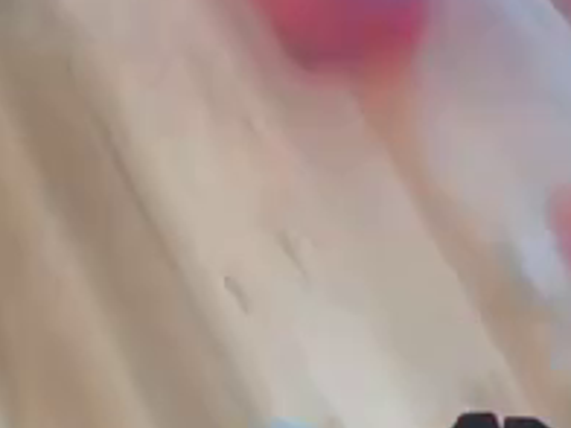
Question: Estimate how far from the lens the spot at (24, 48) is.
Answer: The camera is 428 millimeters from the spot at (24, 48).

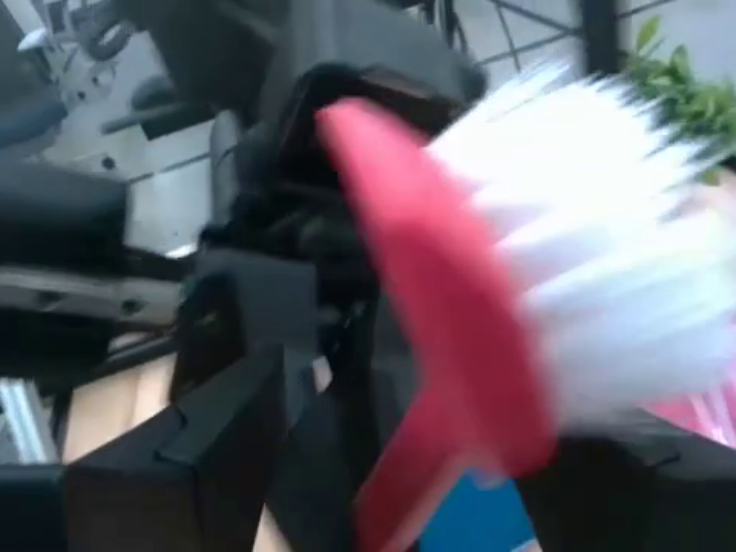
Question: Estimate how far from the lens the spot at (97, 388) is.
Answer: The camera is 555 millimeters from the spot at (97, 388).

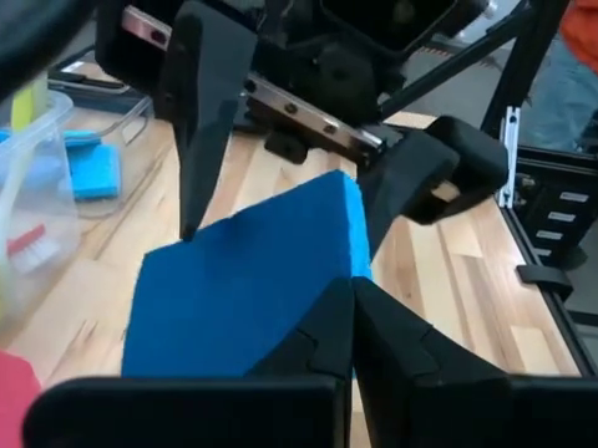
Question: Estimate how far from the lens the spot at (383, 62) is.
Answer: The camera is 184 millimeters from the spot at (383, 62).

